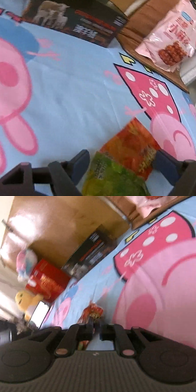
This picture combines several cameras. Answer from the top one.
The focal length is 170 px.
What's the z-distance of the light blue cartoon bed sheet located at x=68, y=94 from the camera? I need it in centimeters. 19.3 cm.
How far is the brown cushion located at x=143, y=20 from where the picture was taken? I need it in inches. 17.6 in.
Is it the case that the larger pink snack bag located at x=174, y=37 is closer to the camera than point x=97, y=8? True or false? False.
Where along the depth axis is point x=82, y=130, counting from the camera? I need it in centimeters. 17.4 cm.
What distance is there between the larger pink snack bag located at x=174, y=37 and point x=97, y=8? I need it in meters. 0.262 m.
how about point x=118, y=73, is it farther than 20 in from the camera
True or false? False.
